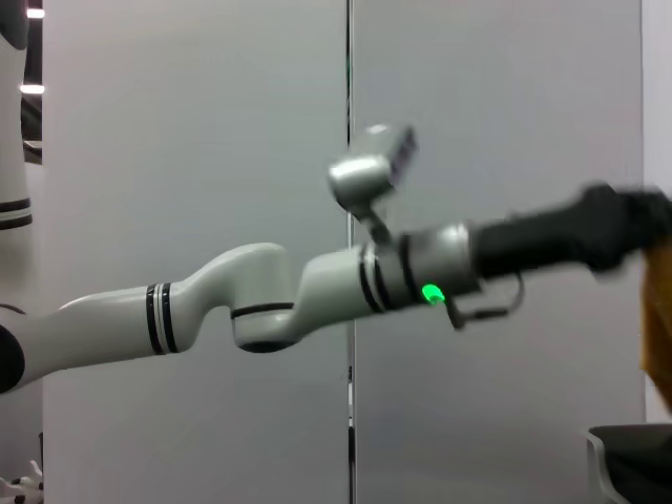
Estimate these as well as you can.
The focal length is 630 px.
Question: What's the length of the vector from the point at x=332, y=249 to the point at x=29, y=467, in centimeters? Number only.
Answer: 278.2

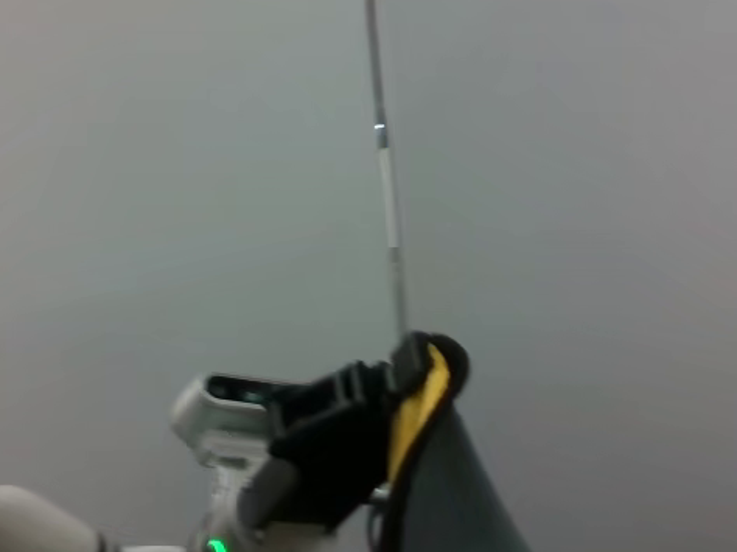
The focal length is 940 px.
Question: What's the length of the vector from the point at x=223, y=268 to the point at x=451, y=11, in centimeters? Number only.
Answer: 27.6

